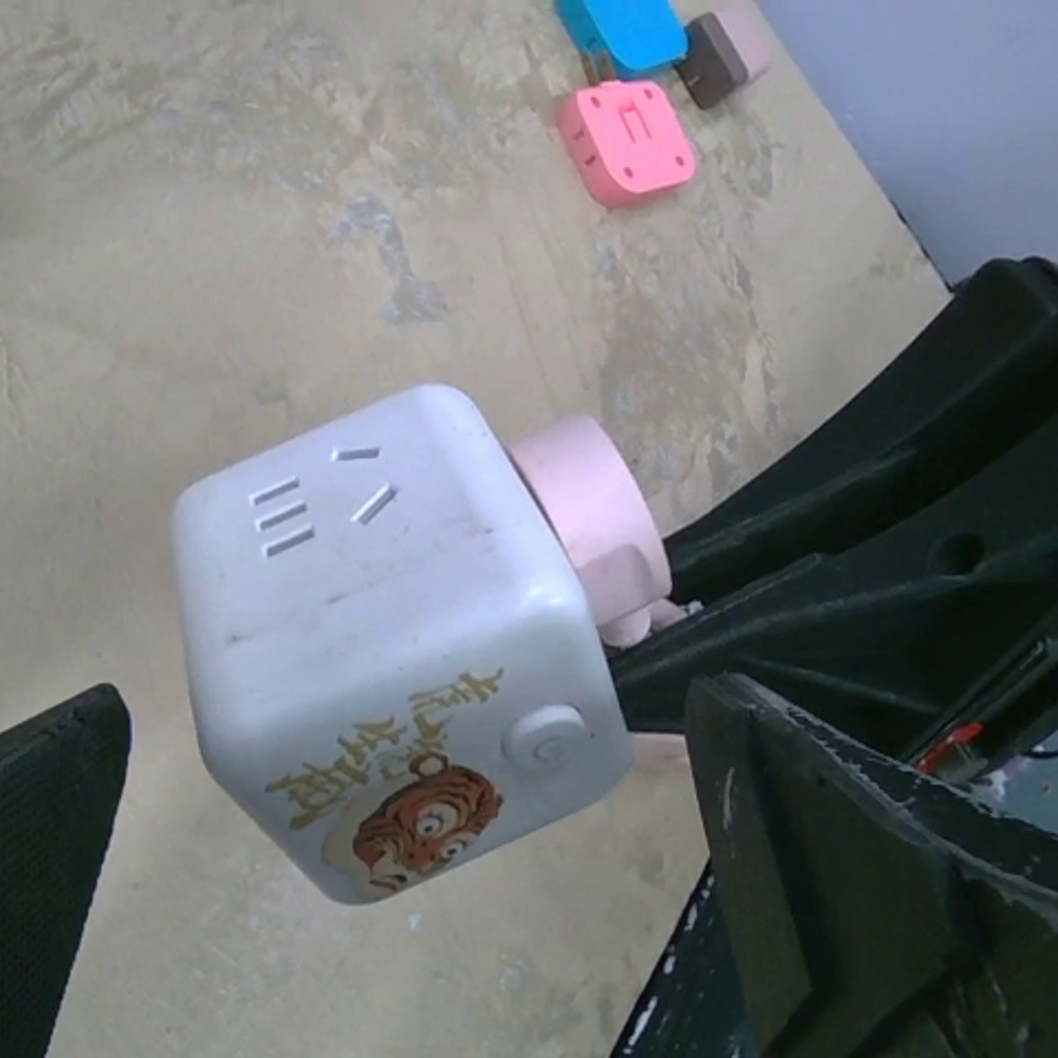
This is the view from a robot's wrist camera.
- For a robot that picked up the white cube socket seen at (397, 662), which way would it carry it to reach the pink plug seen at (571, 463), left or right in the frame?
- Right
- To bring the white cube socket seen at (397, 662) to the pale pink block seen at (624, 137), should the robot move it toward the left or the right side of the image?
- Right
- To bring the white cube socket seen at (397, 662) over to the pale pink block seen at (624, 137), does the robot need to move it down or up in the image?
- Up
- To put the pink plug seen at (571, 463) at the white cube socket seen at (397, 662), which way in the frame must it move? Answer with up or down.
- Down
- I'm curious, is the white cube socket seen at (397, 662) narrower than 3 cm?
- No
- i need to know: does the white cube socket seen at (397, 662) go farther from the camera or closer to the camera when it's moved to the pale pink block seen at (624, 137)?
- Farther
